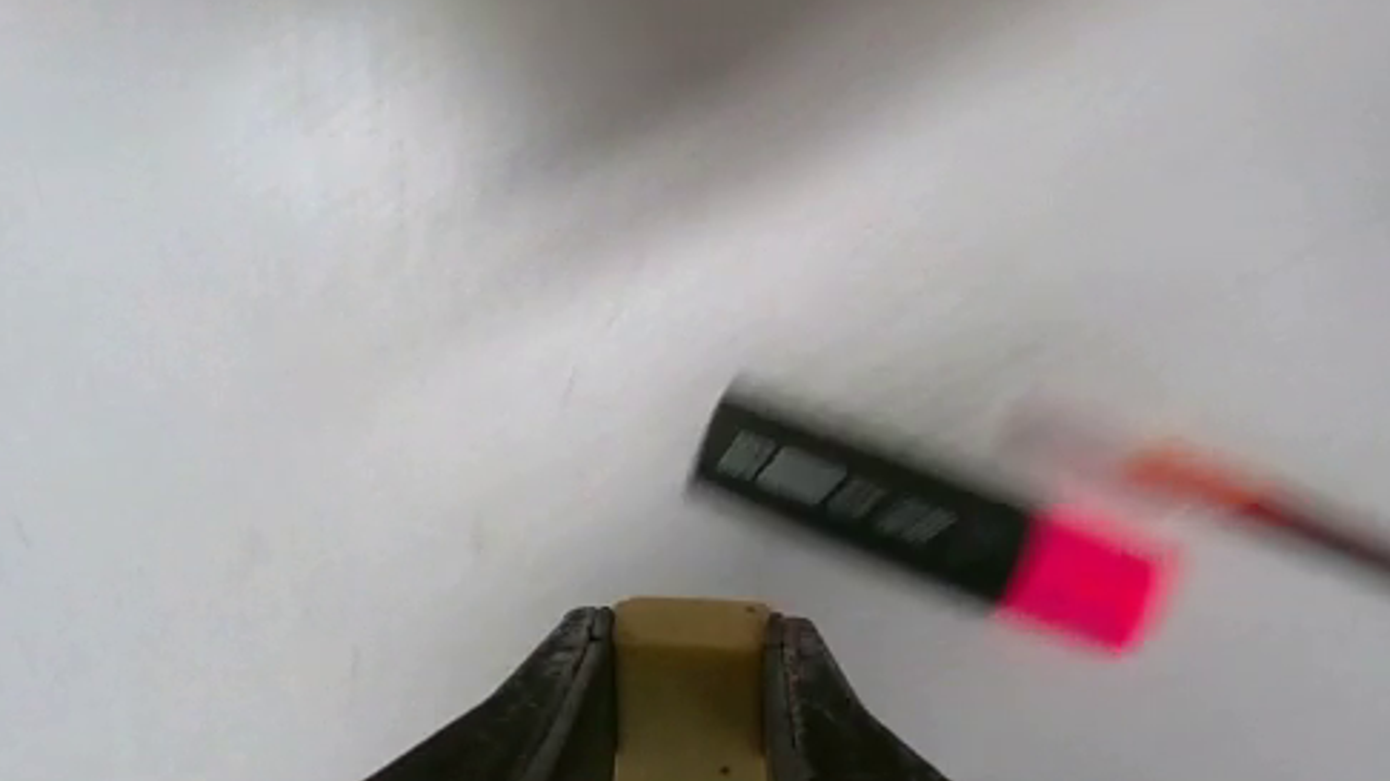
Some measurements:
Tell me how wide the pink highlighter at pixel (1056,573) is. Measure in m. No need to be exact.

about 0.02 m

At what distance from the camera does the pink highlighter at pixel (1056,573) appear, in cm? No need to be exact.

about 23 cm

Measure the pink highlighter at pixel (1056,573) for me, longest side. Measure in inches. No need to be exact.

about 4 in

